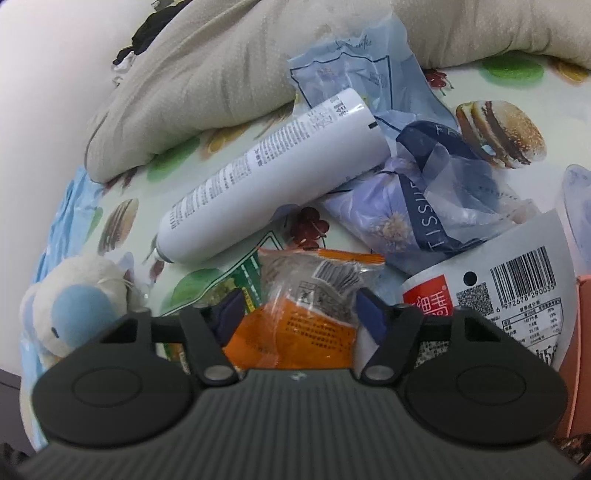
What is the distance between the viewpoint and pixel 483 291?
11.8cm

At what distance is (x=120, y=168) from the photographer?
43.9 centimetres

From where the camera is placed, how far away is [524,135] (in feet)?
0.600

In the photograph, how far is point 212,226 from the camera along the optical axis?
0.707ft

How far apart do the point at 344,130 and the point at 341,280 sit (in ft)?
0.345

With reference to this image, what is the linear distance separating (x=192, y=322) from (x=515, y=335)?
0.470 ft

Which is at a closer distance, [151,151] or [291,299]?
[291,299]

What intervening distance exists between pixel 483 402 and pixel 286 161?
18.8cm

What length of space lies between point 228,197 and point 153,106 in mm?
254

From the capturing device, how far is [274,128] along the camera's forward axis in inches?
12.46

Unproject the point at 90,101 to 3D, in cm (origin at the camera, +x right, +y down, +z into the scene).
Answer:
(-117.4, -71.3, 107.2)

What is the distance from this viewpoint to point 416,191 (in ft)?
0.512

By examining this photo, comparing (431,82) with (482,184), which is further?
(431,82)

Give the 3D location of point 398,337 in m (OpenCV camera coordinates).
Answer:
(0.028, 0.031, 0.071)

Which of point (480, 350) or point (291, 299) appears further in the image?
point (291, 299)

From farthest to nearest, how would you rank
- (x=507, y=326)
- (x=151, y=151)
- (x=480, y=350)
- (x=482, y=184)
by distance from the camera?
(x=151, y=151), (x=482, y=184), (x=507, y=326), (x=480, y=350)

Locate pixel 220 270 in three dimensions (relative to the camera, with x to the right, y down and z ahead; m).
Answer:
(-0.073, 0.038, 0.242)

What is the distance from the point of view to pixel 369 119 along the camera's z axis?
0.177 metres

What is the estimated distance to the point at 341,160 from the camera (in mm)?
191

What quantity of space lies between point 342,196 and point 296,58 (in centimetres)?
18.2

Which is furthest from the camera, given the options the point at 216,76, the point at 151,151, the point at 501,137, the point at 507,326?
the point at 151,151

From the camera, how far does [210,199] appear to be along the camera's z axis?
0.711ft

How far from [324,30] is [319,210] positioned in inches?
8.13
